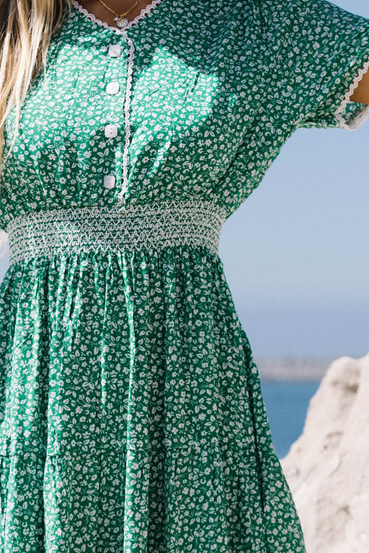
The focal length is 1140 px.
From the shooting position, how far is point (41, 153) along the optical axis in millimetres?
2168

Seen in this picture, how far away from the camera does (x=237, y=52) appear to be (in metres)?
2.31

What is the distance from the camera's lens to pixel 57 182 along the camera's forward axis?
218 centimetres

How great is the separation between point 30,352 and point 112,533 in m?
0.36

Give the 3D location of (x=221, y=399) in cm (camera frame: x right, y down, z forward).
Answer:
(7, 23, 213)

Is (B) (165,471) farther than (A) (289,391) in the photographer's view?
No

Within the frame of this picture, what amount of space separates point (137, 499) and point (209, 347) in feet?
1.02

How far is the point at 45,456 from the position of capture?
2072mm

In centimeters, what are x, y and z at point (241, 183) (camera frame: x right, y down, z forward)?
(11, -19, 229)

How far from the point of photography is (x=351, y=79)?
2.31 meters

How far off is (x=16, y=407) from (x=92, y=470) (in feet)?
0.60

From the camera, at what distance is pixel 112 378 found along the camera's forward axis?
209 cm

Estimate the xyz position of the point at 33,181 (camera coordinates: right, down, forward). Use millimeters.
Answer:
(-293, -184, 2202)

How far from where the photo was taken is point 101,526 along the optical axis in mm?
2051

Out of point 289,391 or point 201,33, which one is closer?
point 201,33

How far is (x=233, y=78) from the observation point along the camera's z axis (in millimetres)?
2262

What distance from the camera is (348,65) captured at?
2294 mm

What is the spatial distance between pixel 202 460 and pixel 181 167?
1.79 ft

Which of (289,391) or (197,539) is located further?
(289,391)

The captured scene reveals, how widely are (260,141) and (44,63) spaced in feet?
1.53

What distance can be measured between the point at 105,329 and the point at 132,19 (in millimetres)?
707
